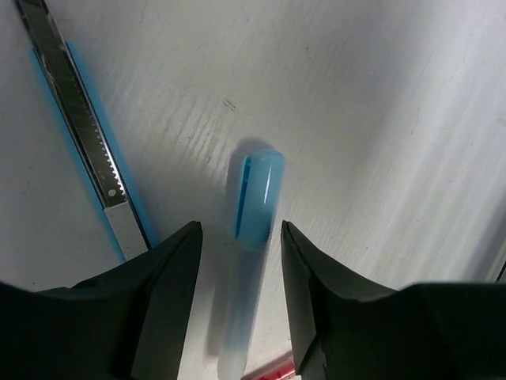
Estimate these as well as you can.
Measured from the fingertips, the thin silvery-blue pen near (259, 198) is 1.9 cm away.
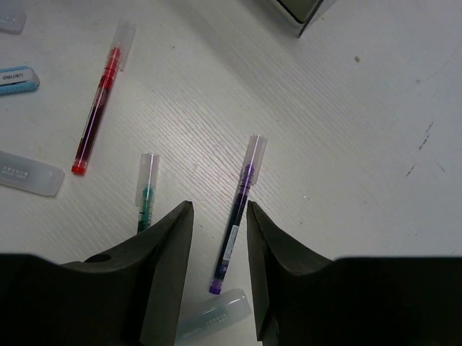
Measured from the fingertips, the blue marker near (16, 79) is 20.4 cm away.
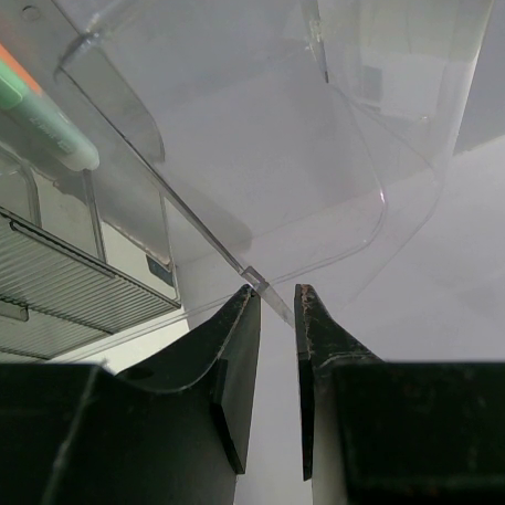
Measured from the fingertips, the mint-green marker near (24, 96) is 23.8 cm away.
